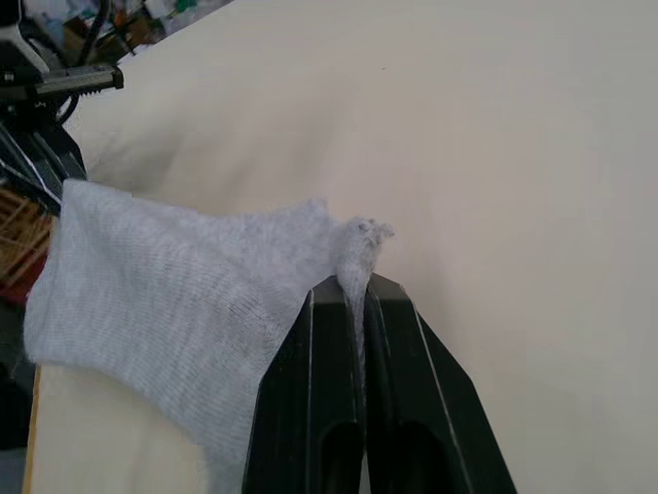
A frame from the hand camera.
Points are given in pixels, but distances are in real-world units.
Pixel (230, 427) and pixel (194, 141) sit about 11.2 inches from each other.
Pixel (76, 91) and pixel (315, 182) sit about 5.2 inches from each other.
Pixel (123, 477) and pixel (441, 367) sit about 6.0 inches from each other.
